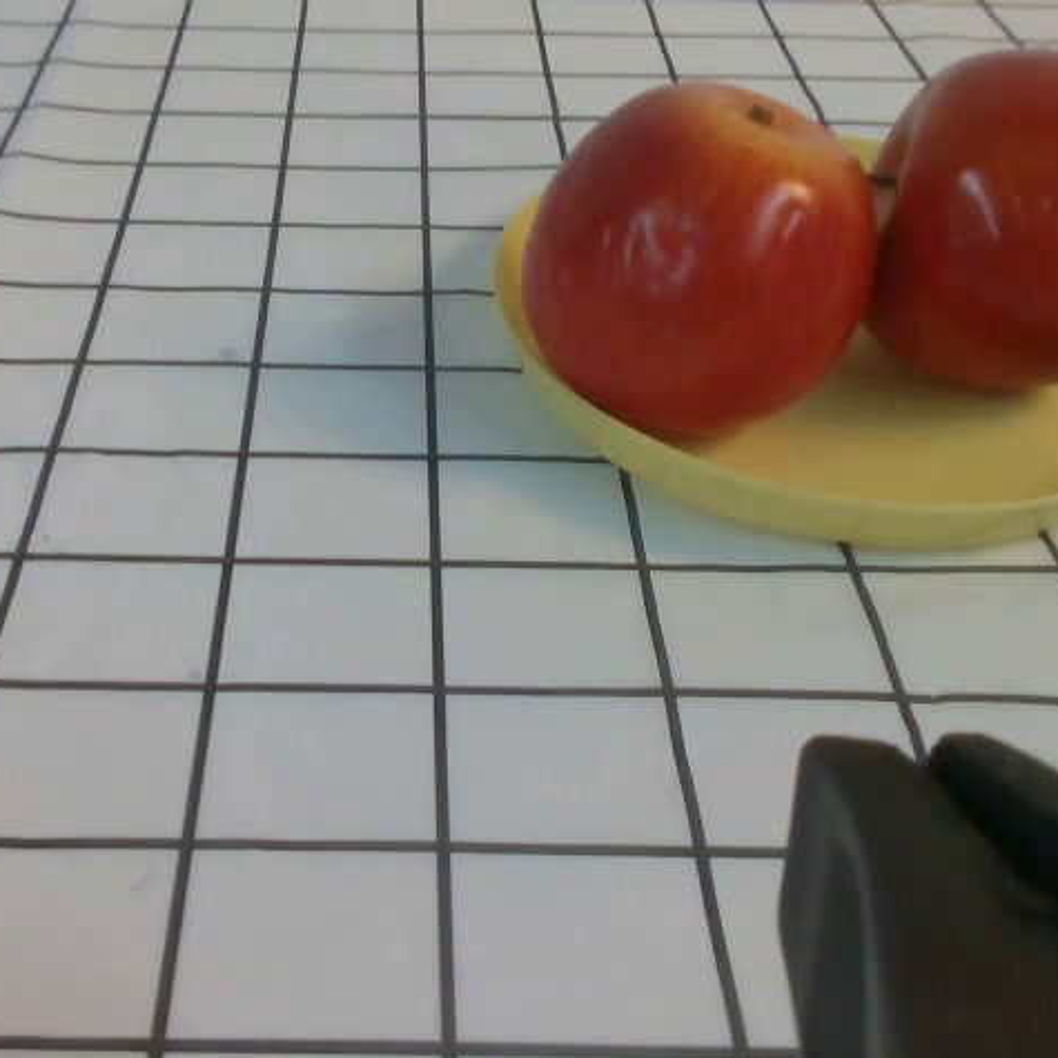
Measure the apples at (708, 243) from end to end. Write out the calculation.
True size ≈ 8.0 cm
Edges: (616, 418), (782, 105)
Size in the image = √((782 - 616)² + (418 - 105)²) = 354 px
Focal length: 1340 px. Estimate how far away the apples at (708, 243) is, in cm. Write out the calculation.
Distance from the camera = focal length · true size / size in the image = 1340 · 8.0 / 354 = 30.3 cm
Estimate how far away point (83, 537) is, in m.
0.320
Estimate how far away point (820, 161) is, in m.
0.300
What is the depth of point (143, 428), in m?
0.352
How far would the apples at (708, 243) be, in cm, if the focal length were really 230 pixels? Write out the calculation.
Distance from the camera = focal length · true size / size in the image = 230 · 8.0 / 354 = 5.2 cm
